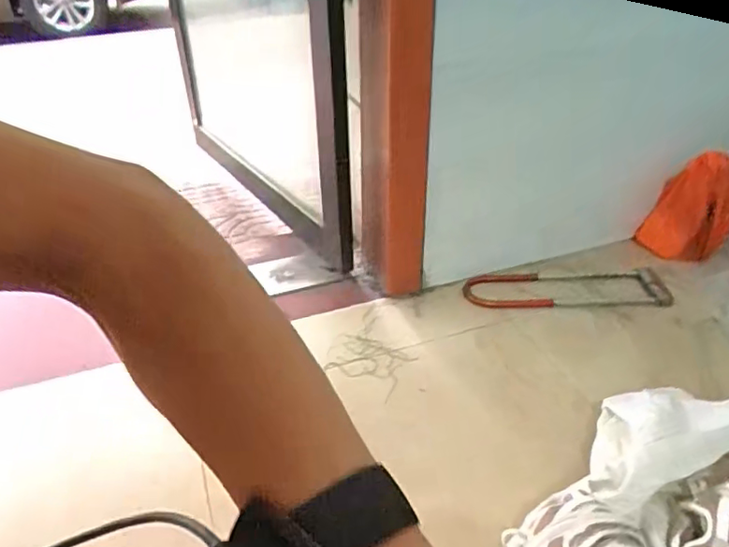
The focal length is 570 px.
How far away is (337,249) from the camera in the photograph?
1.597 metres

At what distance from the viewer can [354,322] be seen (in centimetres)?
110.2

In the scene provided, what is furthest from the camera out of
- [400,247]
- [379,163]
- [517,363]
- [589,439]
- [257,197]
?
[257,197]

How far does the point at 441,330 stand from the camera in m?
1.071

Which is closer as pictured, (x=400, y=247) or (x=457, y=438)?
(x=457, y=438)

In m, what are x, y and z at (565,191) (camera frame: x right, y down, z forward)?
(0.442, -0.181, 1.258)

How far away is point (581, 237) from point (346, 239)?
1.849ft

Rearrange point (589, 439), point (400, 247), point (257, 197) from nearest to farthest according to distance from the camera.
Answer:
point (589, 439), point (400, 247), point (257, 197)

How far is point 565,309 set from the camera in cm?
114.5

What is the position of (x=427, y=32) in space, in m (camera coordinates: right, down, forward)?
(0.101, -0.388, 0.918)

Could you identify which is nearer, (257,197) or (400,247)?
(400,247)

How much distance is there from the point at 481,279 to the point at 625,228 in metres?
0.410

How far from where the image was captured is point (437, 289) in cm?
117.0

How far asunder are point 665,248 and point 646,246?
0.048 m

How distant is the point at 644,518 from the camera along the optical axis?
25.64 inches

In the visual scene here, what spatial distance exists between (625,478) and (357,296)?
25.41 inches

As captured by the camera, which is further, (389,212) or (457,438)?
(389,212)

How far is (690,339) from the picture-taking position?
1092 mm

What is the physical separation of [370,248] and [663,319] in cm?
62.2

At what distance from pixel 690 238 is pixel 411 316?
62.5 cm

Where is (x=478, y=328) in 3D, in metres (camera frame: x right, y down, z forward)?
(0.212, 0.102, 1.062)

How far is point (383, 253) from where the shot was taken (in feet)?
4.239

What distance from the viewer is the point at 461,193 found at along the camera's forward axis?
119.2cm
